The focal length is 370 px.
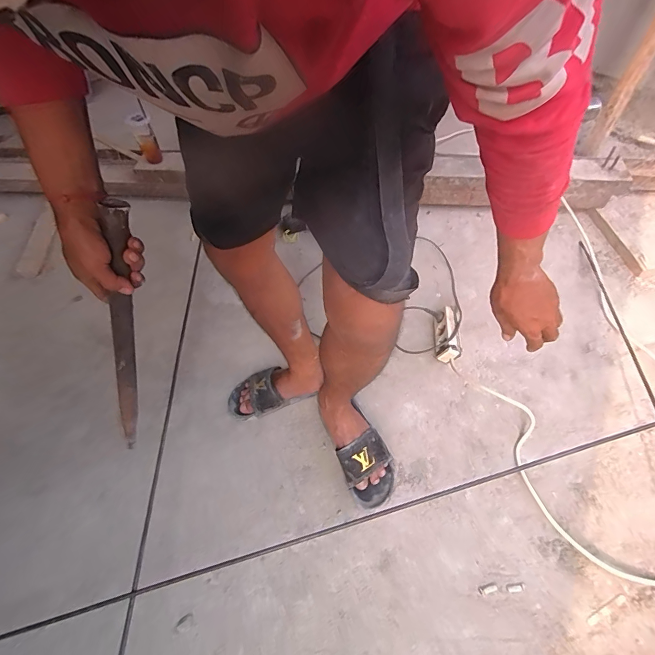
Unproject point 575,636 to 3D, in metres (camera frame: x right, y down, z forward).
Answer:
(0.434, 0.543, 0.650)

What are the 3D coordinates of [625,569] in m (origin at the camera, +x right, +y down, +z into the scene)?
(0.565, 0.460, 0.703)

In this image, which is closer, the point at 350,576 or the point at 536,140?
the point at 536,140

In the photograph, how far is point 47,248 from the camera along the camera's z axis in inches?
52.57

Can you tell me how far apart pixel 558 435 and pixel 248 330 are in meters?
0.847

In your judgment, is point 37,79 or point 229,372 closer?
point 37,79

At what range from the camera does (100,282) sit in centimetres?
46.4

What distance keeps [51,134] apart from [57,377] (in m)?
1.140

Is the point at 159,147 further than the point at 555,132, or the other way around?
the point at 159,147

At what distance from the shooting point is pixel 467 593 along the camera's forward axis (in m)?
0.696

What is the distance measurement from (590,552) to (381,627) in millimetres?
431

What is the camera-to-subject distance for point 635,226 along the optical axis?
124.2 centimetres

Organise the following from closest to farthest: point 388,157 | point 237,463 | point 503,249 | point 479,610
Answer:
point 388,157
point 503,249
point 479,610
point 237,463

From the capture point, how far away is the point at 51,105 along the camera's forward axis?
38.5 cm

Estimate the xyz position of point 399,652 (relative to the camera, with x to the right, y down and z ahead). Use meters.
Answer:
(0.125, 0.568, 0.647)

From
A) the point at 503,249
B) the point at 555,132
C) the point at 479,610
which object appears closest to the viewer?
the point at 555,132

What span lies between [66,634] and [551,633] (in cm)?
86.9

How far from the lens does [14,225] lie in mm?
1394

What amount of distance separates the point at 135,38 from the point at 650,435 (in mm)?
1132

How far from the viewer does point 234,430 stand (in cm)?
92.2

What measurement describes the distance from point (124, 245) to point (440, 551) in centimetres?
78.1

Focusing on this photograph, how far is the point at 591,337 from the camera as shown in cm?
100.9

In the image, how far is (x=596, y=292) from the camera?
1093mm
